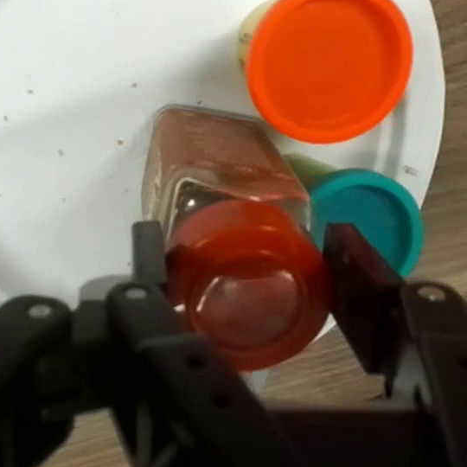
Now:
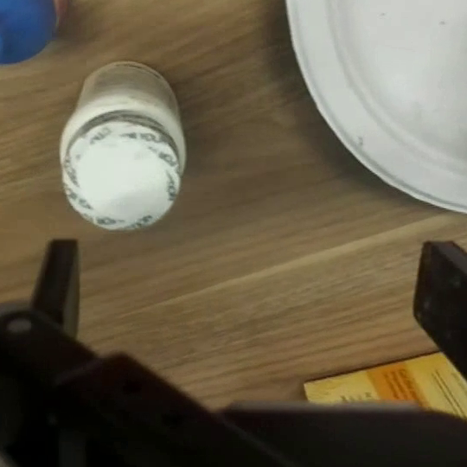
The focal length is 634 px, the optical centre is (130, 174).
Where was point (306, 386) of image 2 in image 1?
out of view
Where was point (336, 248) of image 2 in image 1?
hidden
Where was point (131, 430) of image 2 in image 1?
on the gripper
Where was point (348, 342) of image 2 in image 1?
out of view
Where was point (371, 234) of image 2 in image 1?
hidden
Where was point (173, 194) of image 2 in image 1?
out of view
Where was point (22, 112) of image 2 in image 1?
out of view
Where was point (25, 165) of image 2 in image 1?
out of view
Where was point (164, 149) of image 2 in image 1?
out of view
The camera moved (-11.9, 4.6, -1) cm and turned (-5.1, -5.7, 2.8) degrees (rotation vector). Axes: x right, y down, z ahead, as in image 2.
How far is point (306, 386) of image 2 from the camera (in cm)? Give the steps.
Match in image 1: out of view, so can't triangulate
Estimated depth ~ 34.2 cm
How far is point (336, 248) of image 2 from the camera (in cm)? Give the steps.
Match in image 1: hidden, so can't triangulate
Estimated depth ~ 31.4 cm
